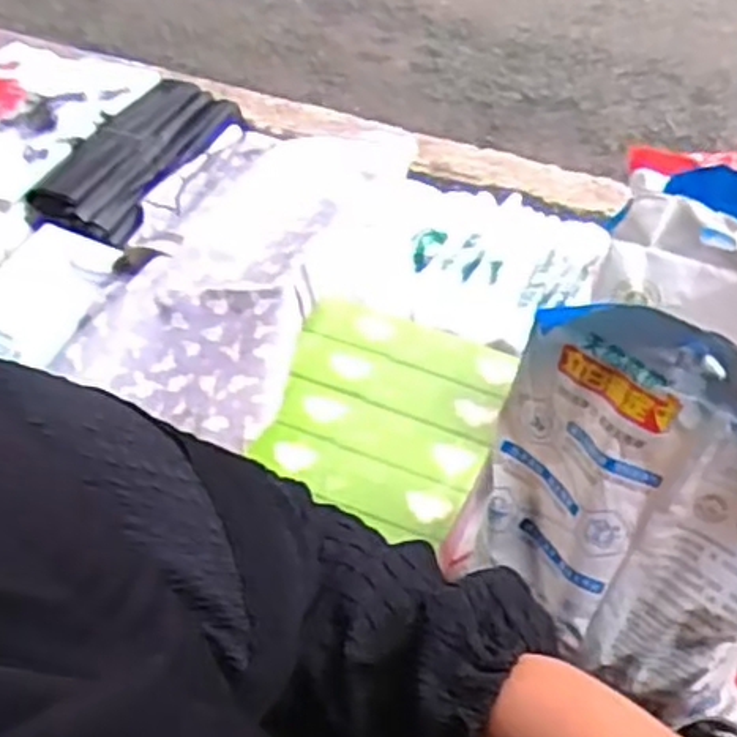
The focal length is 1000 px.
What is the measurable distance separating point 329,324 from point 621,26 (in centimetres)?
175.8

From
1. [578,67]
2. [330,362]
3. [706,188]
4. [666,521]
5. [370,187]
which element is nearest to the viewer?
[666,521]

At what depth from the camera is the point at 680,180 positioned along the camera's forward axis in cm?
96.9

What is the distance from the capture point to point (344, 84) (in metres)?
2.41

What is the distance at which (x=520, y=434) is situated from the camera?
0.88 metres

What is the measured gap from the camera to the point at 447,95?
7.721 ft

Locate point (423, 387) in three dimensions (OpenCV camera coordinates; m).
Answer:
(0.060, 0.021, 1.085)

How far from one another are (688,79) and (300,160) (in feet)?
5.24

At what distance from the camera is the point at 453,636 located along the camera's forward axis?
373 millimetres

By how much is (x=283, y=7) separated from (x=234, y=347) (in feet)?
5.47

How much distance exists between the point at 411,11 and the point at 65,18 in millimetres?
846

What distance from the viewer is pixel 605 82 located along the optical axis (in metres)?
2.39

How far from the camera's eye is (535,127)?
2.34 metres

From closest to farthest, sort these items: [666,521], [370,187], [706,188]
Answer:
[666,521]
[706,188]
[370,187]

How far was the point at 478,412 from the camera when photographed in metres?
1.06

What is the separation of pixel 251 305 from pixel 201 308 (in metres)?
0.06

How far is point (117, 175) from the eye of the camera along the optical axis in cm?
130.4

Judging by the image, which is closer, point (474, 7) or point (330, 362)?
point (330, 362)

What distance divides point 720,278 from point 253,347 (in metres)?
0.45

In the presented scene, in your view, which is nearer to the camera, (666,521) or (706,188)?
(666,521)

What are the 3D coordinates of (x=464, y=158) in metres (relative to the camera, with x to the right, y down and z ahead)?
(0.214, -0.466, 2.253)

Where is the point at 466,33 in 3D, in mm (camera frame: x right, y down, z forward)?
(238, -815, 2482)

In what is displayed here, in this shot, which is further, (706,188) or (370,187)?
(370,187)
